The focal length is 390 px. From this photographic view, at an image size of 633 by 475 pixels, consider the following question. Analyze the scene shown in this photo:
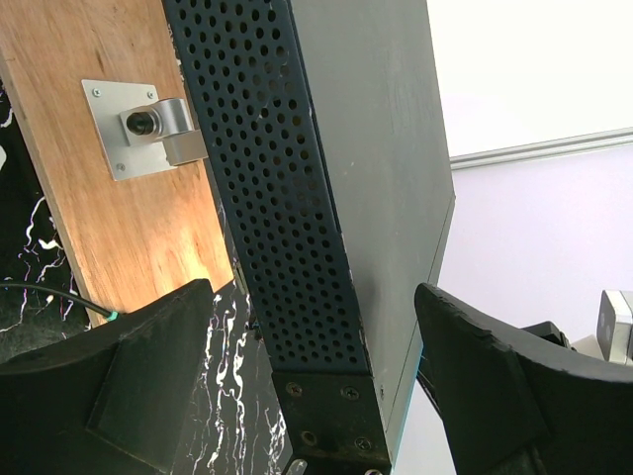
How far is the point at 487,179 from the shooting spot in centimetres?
96.8

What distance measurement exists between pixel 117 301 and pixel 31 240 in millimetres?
94

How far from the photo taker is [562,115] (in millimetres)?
890

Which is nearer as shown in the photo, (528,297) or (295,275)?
(295,275)

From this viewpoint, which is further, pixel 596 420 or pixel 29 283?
pixel 29 283

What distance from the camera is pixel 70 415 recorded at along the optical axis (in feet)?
0.208

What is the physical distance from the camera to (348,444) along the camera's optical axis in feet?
0.497

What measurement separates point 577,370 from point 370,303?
0.080 m

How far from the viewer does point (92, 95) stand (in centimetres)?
37.8

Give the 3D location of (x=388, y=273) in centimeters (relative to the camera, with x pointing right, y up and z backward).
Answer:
(3.1, -1.4, -17.2)

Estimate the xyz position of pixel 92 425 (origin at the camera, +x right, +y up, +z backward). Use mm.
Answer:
(-41, -34, -70)

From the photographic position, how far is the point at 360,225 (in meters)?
0.142

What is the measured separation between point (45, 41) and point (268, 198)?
1.161 feet

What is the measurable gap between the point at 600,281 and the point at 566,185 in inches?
9.15

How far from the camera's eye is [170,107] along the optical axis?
15.17 inches

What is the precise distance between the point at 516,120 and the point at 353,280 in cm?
96.6

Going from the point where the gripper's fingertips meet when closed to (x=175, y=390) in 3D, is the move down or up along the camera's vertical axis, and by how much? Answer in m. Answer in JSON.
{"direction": "down", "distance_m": 0.024}

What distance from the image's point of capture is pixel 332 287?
132mm

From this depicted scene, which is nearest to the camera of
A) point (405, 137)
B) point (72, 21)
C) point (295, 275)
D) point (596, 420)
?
point (596, 420)

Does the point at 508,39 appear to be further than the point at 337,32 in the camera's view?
Yes

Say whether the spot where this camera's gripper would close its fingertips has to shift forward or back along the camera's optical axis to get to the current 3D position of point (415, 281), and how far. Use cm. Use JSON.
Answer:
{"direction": "forward", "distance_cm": 7.6}

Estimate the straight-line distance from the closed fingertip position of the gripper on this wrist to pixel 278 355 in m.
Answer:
0.029

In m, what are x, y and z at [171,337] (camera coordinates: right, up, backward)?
(-0.041, -0.027, -0.107)

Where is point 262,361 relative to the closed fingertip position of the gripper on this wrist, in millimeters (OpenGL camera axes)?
(-91, -182, -495)

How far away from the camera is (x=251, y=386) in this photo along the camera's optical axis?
0.609 meters

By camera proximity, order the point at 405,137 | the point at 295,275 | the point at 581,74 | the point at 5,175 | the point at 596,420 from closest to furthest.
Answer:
the point at 596,420 → the point at 295,275 → the point at 405,137 → the point at 5,175 → the point at 581,74

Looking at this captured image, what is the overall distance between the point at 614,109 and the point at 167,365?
1085 mm
